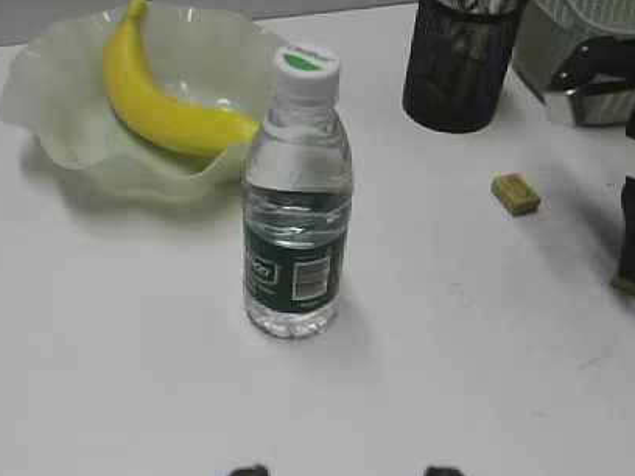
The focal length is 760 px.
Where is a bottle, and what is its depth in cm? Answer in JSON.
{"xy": [298, 181], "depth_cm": 37.7}
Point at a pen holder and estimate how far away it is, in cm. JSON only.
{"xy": [459, 53], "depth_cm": 56.7}
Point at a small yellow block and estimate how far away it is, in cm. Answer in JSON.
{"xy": [511, 189], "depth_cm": 55.5}
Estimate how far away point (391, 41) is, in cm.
70.6
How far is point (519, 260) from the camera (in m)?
0.521
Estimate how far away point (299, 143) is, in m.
0.367
